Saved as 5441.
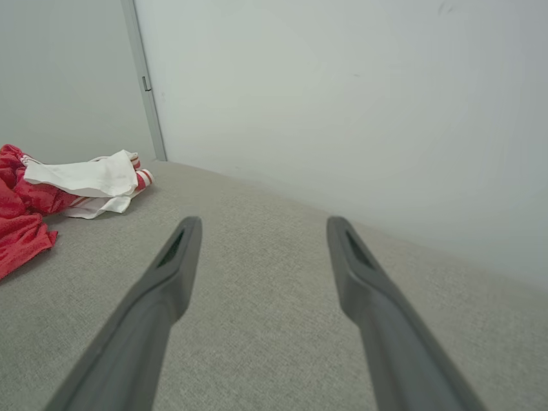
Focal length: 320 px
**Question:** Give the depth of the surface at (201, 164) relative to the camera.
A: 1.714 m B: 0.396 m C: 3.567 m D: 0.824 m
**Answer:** D: 0.824 m

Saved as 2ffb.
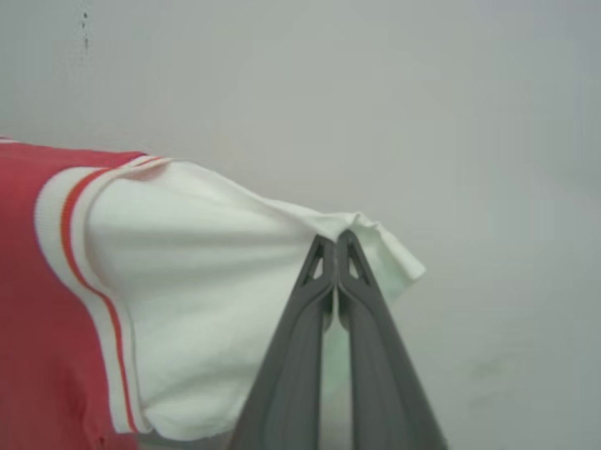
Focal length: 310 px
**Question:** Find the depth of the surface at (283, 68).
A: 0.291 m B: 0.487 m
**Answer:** A: 0.291 m

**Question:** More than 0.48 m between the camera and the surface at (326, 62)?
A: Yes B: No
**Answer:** B: No

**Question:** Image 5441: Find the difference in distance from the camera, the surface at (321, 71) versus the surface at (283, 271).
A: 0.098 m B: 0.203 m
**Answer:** B: 0.203 m

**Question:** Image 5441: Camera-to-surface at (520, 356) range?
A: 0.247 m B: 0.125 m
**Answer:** A: 0.247 m

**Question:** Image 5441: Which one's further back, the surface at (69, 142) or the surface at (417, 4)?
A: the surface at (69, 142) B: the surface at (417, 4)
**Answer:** A: the surface at (69, 142)

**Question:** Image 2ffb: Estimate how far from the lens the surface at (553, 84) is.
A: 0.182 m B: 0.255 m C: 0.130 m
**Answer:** B: 0.255 m

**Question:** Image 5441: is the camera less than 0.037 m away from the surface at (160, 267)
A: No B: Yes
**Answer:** A: No

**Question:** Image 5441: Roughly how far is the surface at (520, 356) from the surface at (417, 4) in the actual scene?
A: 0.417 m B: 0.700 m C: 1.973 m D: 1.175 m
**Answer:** A: 0.417 m

